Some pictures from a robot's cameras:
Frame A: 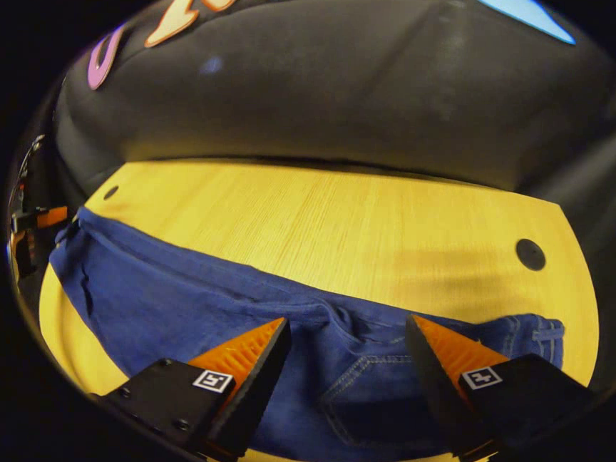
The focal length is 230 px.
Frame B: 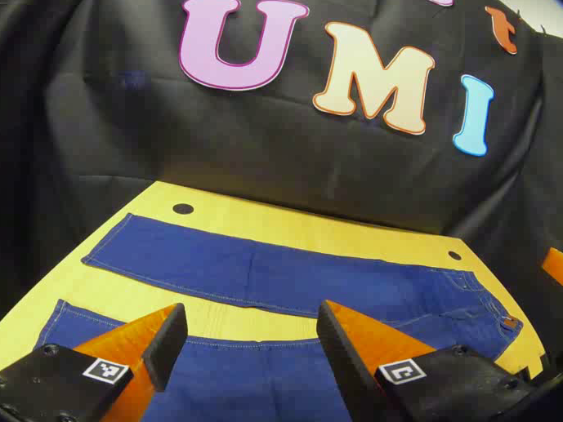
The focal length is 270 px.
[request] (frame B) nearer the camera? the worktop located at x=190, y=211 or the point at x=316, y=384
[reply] the point at x=316, y=384
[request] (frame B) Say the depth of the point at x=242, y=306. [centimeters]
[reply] 36.7 cm
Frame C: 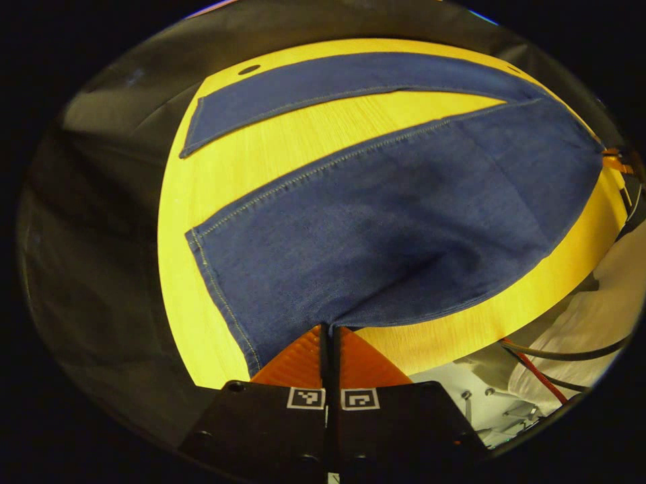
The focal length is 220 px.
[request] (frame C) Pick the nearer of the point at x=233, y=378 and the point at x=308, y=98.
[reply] the point at x=233, y=378
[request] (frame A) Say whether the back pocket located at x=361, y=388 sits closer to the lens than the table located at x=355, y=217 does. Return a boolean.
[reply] true
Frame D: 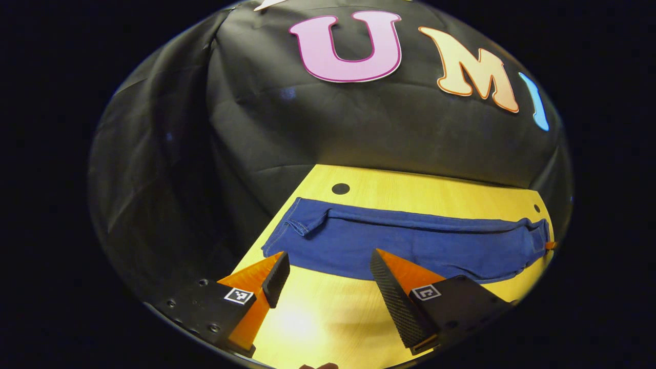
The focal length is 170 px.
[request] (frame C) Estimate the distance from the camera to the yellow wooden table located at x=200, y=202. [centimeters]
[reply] 20.7 cm
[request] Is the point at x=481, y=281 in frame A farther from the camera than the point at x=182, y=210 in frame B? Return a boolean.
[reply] false
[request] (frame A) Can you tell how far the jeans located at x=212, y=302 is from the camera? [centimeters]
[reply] 21.0 cm
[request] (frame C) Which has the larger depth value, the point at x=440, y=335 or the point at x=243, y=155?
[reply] the point at x=243, y=155
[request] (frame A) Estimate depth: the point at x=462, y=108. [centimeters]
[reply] 20.3 cm
